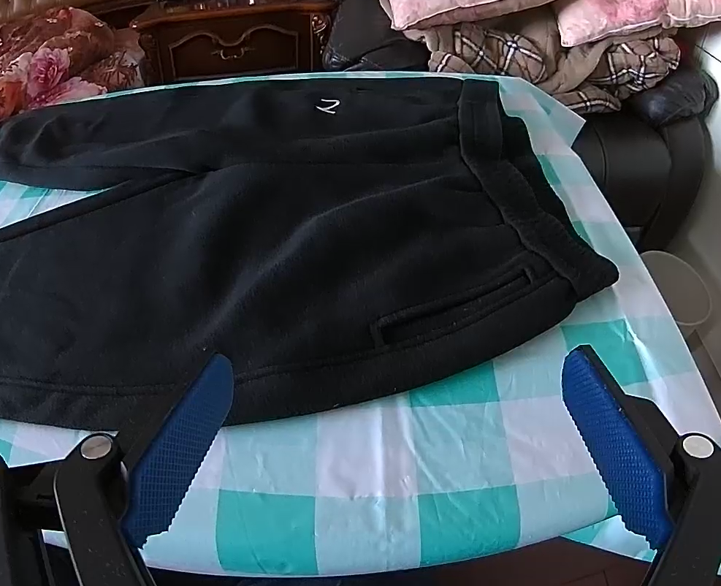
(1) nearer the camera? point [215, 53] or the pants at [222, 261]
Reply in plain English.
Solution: In the depth comparison of point [215, 53] and the pants at [222, 261], the closer one is the pants at [222, 261].
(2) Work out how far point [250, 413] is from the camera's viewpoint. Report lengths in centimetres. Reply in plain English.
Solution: The depth of point [250, 413] is 25.1cm.
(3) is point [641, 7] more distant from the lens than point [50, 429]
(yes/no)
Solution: Yes.
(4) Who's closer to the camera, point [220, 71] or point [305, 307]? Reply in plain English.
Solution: Measured from the camera, the closer of point [220, 71] and point [305, 307] is point [305, 307].
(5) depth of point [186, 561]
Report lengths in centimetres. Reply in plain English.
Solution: Looking through the camera, point [186, 561] is about 21.3cm away.
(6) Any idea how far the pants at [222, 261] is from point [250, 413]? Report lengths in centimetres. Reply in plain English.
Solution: The segment joining the pants at [222, 261] and point [250, 413] has a length of 12.5cm.
